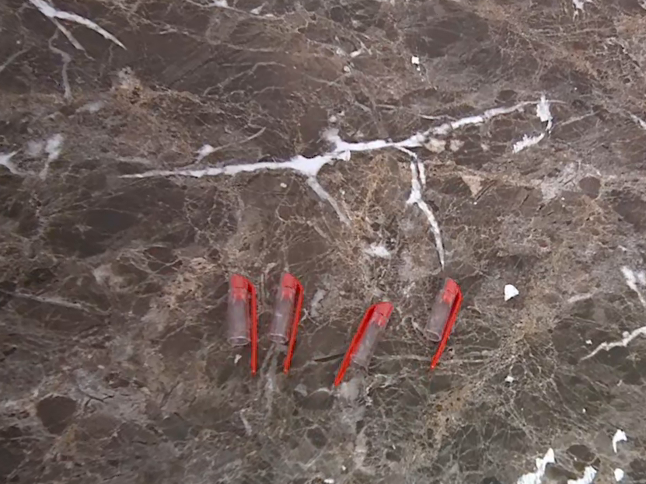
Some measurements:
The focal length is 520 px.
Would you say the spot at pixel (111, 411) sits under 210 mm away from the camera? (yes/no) No
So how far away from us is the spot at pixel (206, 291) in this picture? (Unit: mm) 303 mm
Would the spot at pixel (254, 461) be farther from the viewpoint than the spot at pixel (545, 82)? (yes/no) No
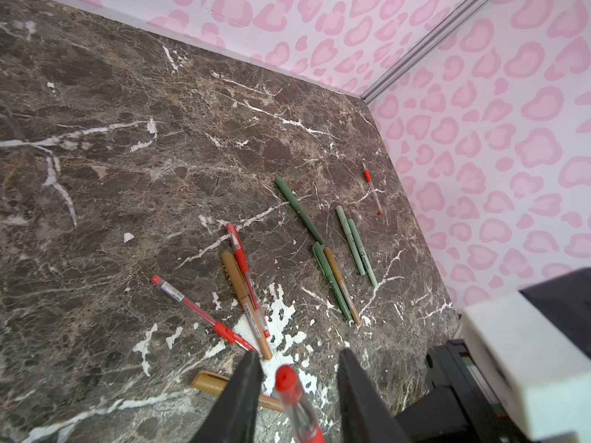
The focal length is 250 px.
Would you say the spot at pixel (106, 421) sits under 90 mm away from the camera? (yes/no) No
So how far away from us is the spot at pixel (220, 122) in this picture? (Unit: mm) 400 mm
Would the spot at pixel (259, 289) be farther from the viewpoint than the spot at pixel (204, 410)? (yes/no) Yes
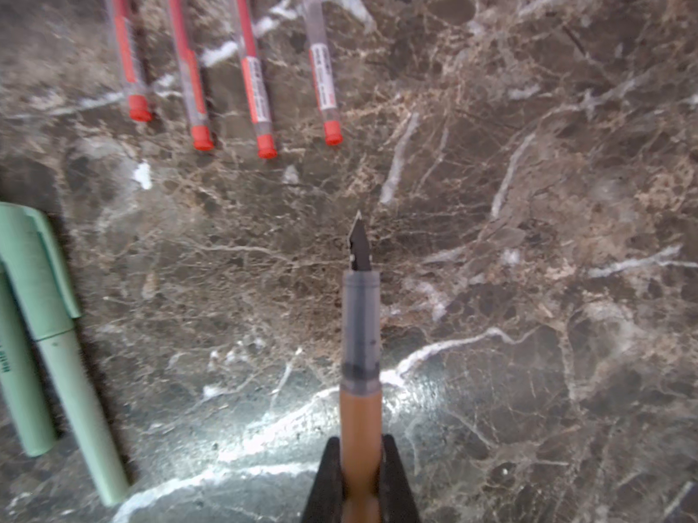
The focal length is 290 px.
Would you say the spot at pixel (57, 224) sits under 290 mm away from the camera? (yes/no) Yes
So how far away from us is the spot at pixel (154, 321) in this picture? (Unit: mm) 143 mm
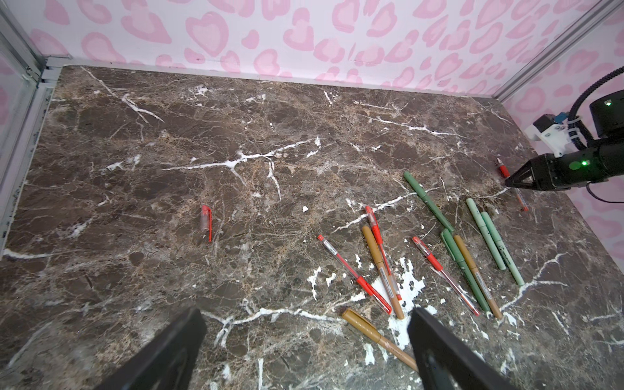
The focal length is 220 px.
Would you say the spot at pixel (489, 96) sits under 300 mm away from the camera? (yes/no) No
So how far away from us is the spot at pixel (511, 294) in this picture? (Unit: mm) 403 mm
